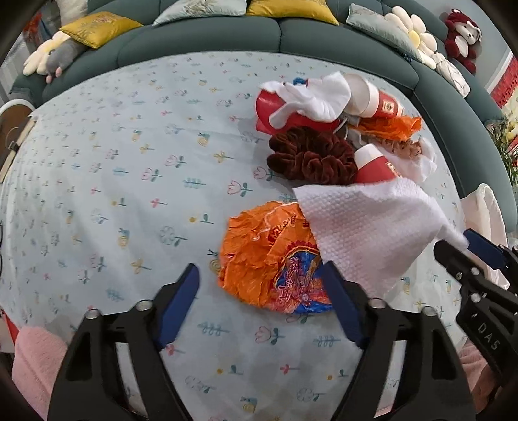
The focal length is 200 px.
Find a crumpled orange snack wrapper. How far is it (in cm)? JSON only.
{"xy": [272, 255], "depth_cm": 13.8}
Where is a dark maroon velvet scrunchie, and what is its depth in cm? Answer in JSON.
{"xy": [310, 155], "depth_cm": 17.4}
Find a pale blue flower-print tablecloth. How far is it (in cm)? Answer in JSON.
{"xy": [129, 181], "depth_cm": 18.3}
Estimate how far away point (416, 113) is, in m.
0.29
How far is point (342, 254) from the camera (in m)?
0.15
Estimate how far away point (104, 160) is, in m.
0.19
